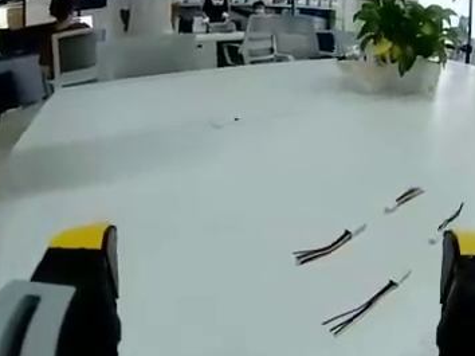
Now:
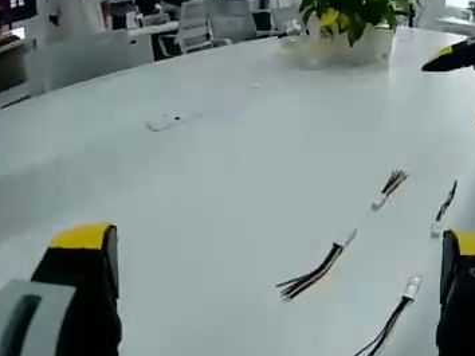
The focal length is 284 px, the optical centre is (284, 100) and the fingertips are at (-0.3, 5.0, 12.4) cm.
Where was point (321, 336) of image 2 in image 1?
[316, 297]
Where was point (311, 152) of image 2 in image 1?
[346, 161]
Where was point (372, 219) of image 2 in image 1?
[383, 220]
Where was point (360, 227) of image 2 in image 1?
[370, 223]
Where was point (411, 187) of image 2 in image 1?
[422, 201]
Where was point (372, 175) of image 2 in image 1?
[390, 187]
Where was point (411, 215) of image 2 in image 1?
[416, 224]
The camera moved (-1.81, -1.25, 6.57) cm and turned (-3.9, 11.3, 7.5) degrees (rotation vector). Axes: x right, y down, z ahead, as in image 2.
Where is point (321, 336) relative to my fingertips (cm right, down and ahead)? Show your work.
Same point in image 1: (316, 297)
Lens distortion: too large to triangulate
Depth by eye ≈ 14.4 cm
Right of the camera ≈ 2.5 cm
Down from the camera ≈ 16.3 cm
From the fingertips = (right, down, depth) - fingertips = (2.5, 16.3, 14.4) - (-0.3, 5.0, 12.4) = (2.8, 11.3, 2.0) cm
Between the fingers? no
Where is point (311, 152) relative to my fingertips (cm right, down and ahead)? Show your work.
Same point in image 1: (346, 161)
Lens distortion: too large to triangulate
Depth by eye ≈ 38.3 cm
Right of the camera = (x - centre x) × depth / focal length = (311 - 284) × 38.3 / 284 = 3.6 cm
Down from the camera = (y - centre y) × depth / focal length = (152 - 100) × 38.3 / 284 = 7.0 cm
From the fingertips = (right, down, depth) - fingertips = (3.6, 7.0, 38.3) - (-0.3, 5.0, 12.4) = (3.9, 2.0, 25.9) cm
Between the fingers? no
